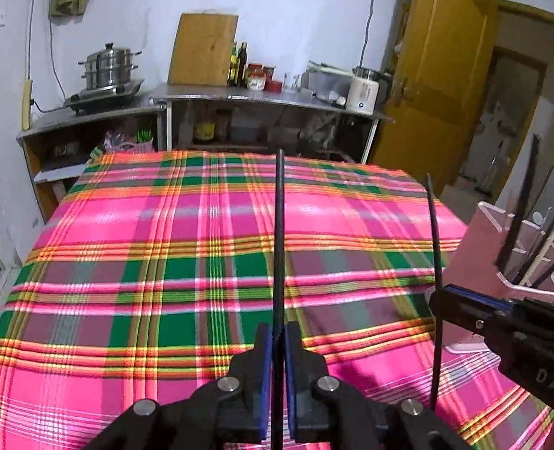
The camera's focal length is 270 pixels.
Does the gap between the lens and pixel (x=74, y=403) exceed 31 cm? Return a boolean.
False

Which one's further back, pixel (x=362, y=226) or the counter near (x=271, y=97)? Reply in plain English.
Of pixel (x=362, y=226) and the counter near (x=271, y=97), the one sitting further away is the counter near (x=271, y=97).

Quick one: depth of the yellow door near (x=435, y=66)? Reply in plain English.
The yellow door near (x=435, y=66) is at a depth of 122.0 cm.

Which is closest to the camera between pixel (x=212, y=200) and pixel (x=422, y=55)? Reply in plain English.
Comparing pixel (x=212, y=200) and pixel (x=422, y=55), the smaller distance from the camera belongs to pixel (x=212, y=200).

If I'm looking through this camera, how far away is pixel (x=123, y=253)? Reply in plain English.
From where the picture was taken, pixel (x=123, y=253) is about 28.1 cm away.

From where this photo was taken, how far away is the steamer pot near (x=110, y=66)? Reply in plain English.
The depth at the steamer pot near (x=110, y=66) is 89.8 cm.

